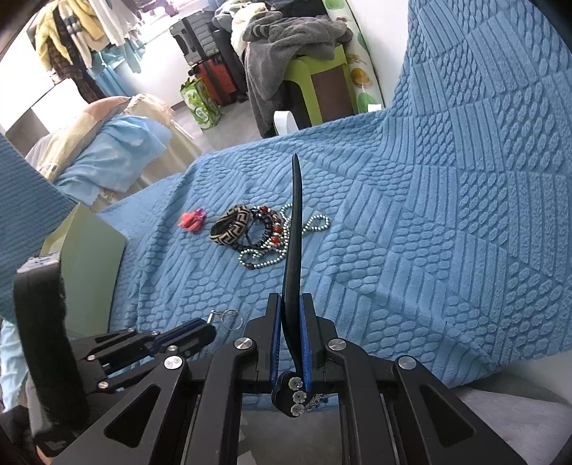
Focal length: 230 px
> Report the depth value at pixel [222, 70]. Use inches.
50.2 inches
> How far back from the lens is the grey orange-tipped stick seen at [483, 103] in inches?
I can't tell, because I don't see any grey orange-tipped stick.
> Of pixel [323, 346] and the long black hair stick seen at [295, 231], which has the smaller depth?
Pixel [323, 346]
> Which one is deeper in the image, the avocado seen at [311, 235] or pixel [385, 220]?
I can't tell, because I don't see any avocado.
